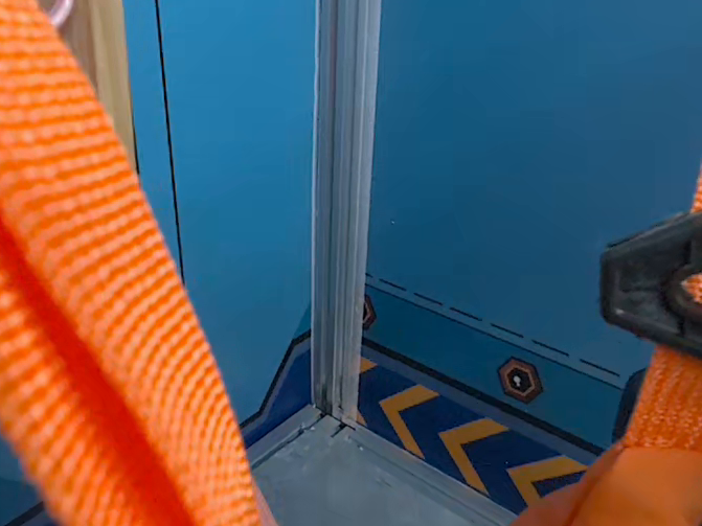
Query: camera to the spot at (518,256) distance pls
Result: 0.668 meters
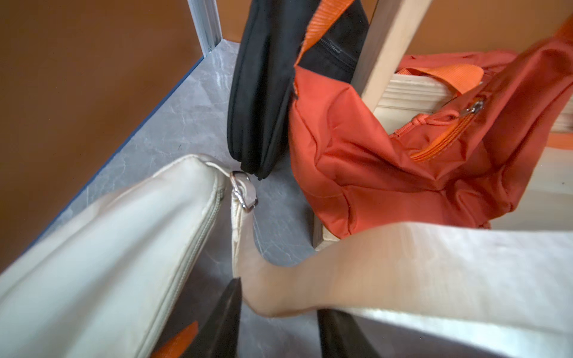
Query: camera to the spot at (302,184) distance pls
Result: 0.156 meters
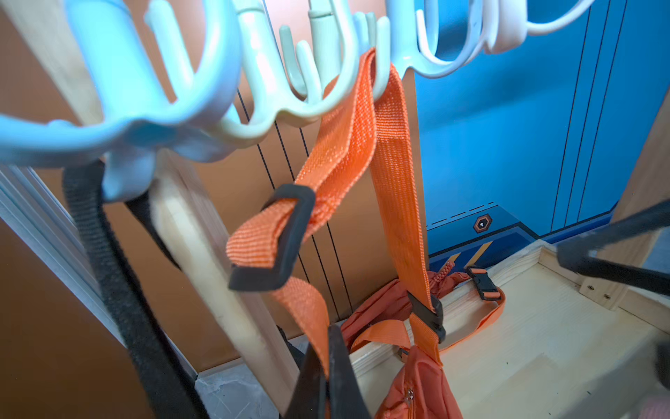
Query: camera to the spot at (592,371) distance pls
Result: 0.352 meters
